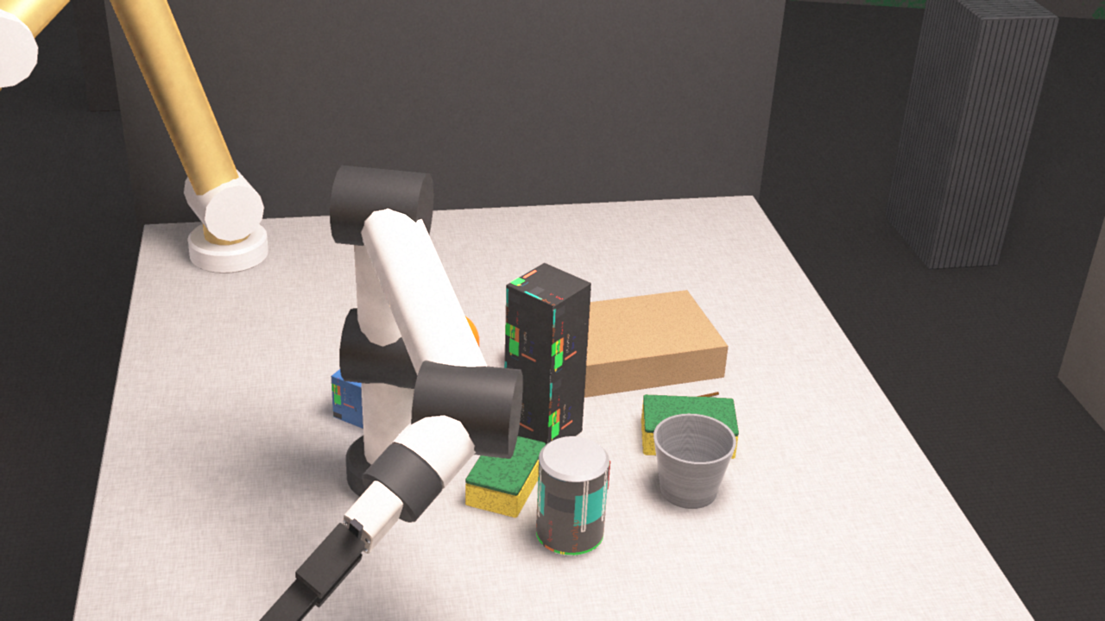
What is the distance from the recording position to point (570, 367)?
1511 millimetres

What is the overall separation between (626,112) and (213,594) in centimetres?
102.3

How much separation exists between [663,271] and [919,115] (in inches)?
59.42

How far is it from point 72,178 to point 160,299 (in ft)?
5.911

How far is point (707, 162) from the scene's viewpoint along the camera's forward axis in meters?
2.102

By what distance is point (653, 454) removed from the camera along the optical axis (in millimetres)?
1554

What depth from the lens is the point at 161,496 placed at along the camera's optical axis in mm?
1461

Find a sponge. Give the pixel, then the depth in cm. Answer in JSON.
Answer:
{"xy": [504, 479], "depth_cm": 144.8}

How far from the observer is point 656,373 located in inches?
65.48

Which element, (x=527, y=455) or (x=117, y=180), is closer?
(x=527, y=455)

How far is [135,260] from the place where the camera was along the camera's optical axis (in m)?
3.089

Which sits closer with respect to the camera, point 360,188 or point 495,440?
point 495,440

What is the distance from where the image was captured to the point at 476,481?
4.736 ft

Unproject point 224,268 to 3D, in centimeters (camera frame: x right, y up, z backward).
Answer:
(-46.7, 6.0, -186.8)

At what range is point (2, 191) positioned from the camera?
11.007 ft

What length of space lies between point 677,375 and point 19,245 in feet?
6.729

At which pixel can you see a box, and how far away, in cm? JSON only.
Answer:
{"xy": [548, 349], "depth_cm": 146.7}

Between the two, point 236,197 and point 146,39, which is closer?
point 146,39

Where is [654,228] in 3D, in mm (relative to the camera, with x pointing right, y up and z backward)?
(159, 128, -2041)
